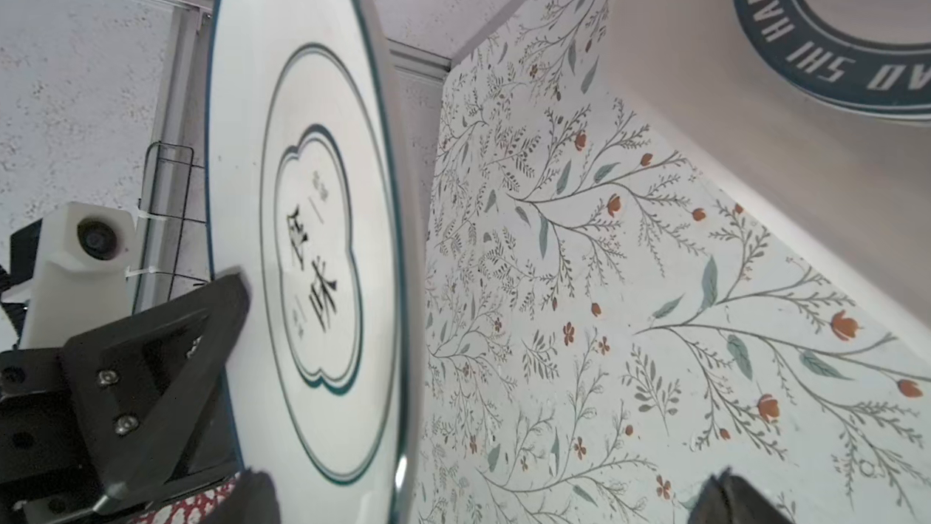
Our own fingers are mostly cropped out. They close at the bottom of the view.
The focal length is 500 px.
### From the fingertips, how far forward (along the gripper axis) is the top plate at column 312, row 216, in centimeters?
7.6 cm

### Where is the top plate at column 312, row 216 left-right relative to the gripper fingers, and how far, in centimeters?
5.8 cm left

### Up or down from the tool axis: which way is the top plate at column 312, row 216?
up

